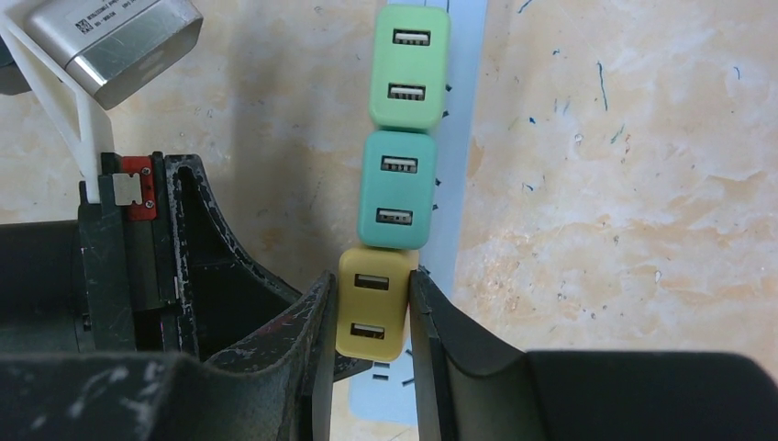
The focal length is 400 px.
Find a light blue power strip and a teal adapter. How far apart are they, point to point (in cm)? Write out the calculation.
Light blue power strip: pixel (382, 399), depth ≈ 19.4 cm
Teal adapter: pixel (401, 153), depth ≈ 13.4 cm
Gap across the image ≈ 11.0 cm
Depth gap = 19.4 - 13.4 = 6.0 cm
Distance = √(gap across the image² + depth gap²) = √(11.0² + 6.0²) = 12.5 cm
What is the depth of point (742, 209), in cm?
20.3
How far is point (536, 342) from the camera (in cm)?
21.5
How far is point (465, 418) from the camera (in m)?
0.05
